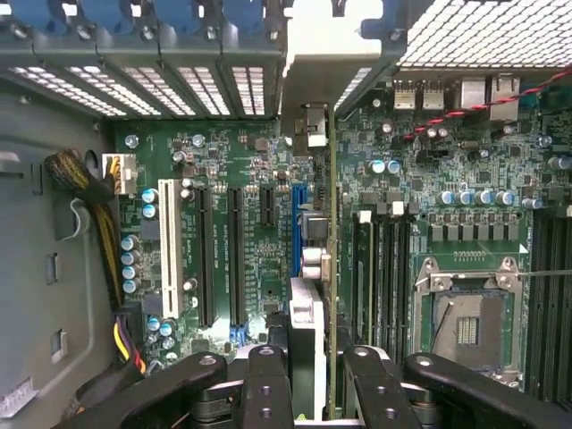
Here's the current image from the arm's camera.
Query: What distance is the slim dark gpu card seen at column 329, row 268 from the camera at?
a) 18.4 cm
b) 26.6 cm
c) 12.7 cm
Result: c
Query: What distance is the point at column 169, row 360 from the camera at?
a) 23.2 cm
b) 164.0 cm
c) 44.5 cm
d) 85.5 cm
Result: a
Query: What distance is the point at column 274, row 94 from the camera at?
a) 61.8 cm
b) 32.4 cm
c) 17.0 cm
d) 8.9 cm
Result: c
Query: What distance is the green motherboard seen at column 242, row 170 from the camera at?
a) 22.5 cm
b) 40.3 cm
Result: a
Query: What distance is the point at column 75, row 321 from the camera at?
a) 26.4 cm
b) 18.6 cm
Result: b
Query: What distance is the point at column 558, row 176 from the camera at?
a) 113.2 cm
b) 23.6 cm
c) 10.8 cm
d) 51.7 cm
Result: b
